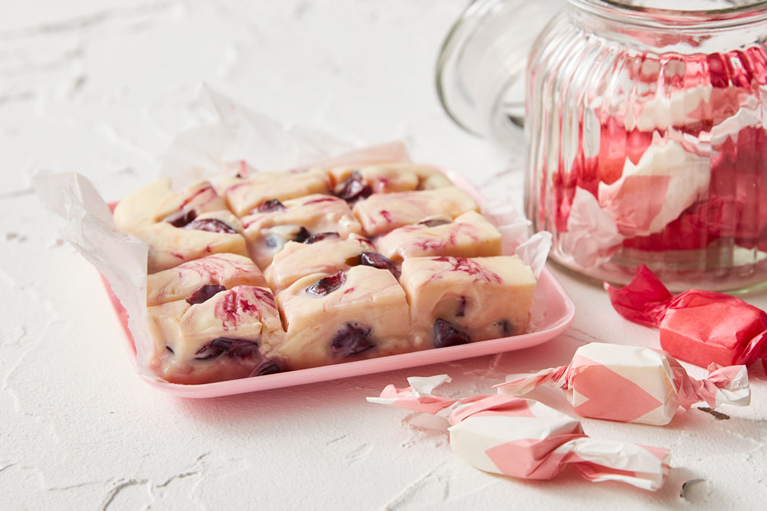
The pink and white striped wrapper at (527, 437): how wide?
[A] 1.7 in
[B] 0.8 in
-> [B] 0.8 in
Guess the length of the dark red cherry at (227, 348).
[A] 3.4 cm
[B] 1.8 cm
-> [B] 1.8 cm
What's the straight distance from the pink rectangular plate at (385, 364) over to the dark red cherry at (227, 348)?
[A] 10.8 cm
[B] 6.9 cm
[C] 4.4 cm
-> [C] 4.4 cm
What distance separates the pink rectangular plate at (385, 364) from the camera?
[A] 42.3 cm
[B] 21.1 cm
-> [A] 42.3 cm
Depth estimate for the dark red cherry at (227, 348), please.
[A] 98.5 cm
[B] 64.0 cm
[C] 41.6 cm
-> [C] 41.6 cm
